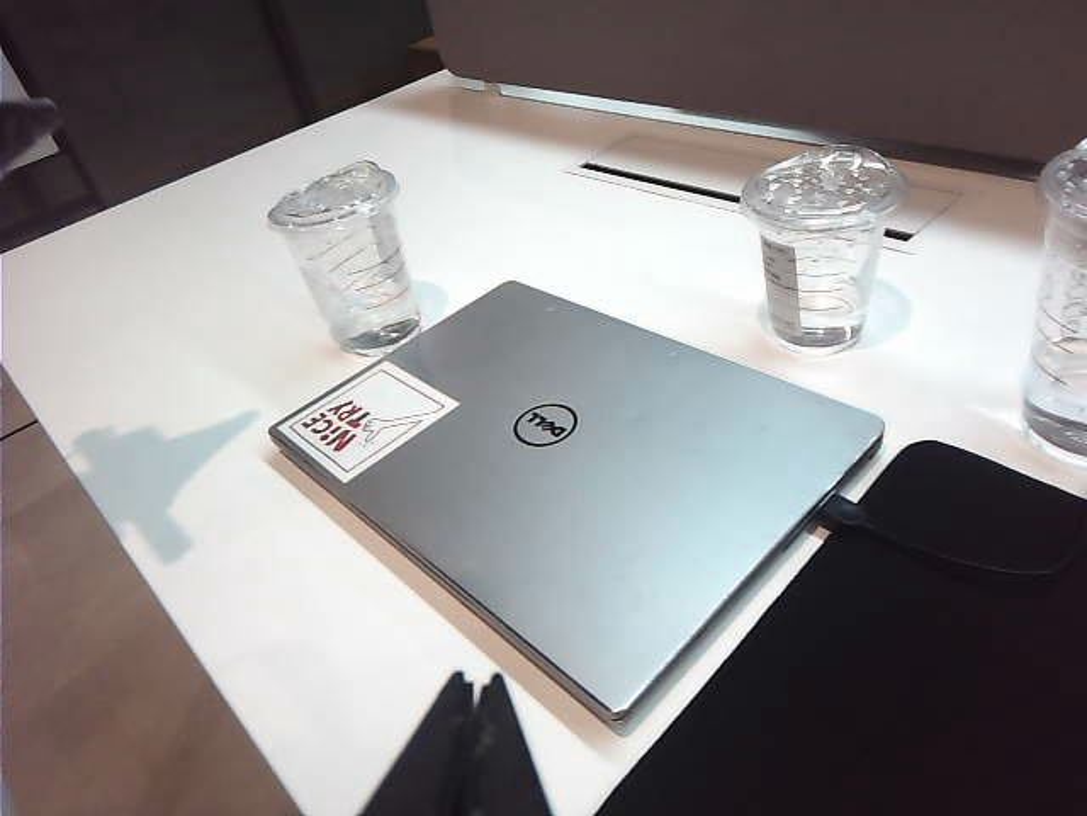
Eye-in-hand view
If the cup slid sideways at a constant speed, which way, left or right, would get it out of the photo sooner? Right.
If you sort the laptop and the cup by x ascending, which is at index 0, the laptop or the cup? The laptop.
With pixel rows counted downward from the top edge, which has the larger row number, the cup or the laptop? The laptop.
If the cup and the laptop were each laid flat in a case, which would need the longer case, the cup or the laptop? The laptop.
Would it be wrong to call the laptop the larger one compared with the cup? No.
